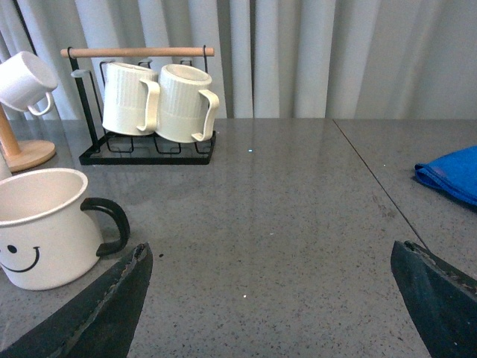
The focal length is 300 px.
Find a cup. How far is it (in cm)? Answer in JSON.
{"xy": [47, 226], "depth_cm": 24.7}
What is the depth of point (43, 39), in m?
0.627
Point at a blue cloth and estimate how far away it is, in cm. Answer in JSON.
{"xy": [451, 175], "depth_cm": 41.2}
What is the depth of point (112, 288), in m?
0.076
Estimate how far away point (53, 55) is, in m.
0.650
